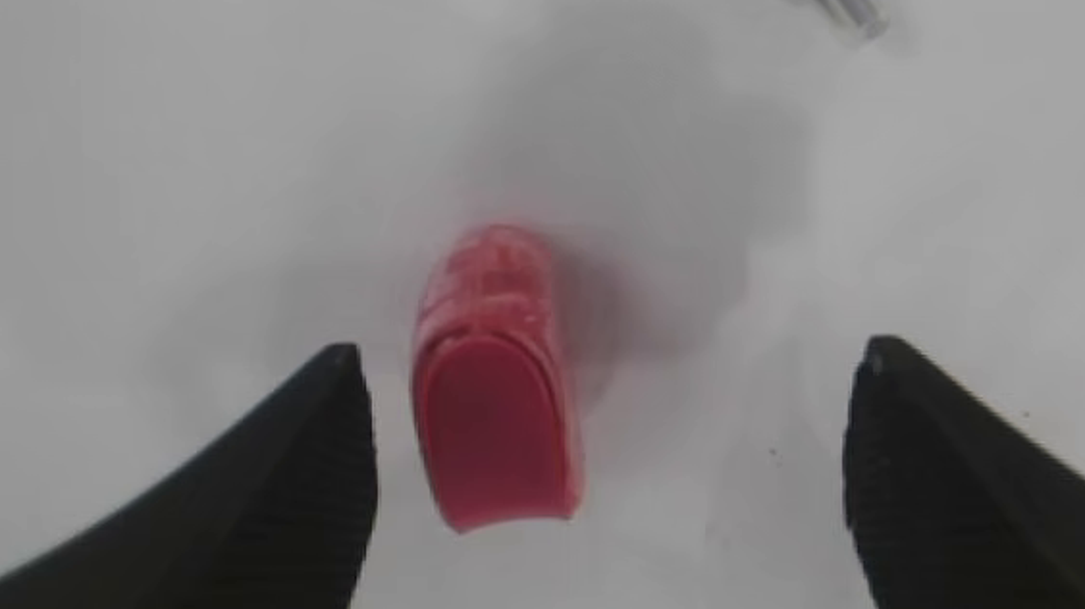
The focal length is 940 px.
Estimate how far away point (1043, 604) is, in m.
0.073
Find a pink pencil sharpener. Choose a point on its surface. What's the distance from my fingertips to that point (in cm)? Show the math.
Where the fingertips would meet: at (607, 368), depth: about 12.1 cm
Pink pencil sharpener: at (498, 380), depth: about 11.7 cm
Forward = object depth - fingertip depth = 11.7 - 12.1 = -0.4 cm
Right of the fingertips: about -1.3 cm
Down from the fingertips: about 0.1 cm
Distance = sqrt(forward^2 + right^2 + down^2) = sqrt((-0.4)^2 + (-1.3)^2 + 0.1^2) = 1.4 cm
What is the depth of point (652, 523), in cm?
16.1
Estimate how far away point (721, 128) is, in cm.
14.7
